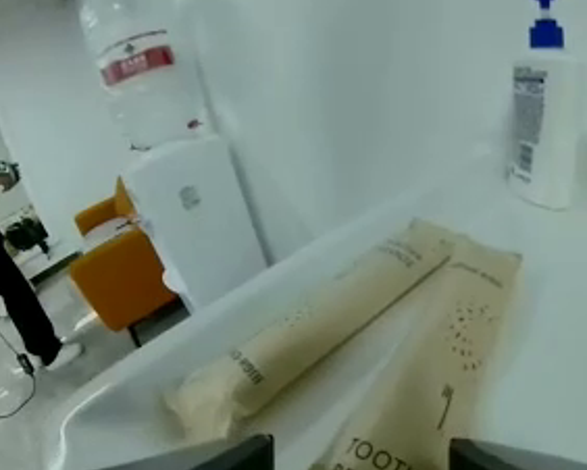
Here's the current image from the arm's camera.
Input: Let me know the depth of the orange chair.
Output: about 133.7 cm
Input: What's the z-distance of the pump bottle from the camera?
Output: about 20.7 cm
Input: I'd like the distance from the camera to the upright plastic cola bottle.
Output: I don't see the upright plastic cola bottle anywhere in the frame.
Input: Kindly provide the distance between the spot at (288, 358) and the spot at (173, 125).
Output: about 90.2 cm
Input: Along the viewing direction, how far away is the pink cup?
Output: I can't spot any pink cup.
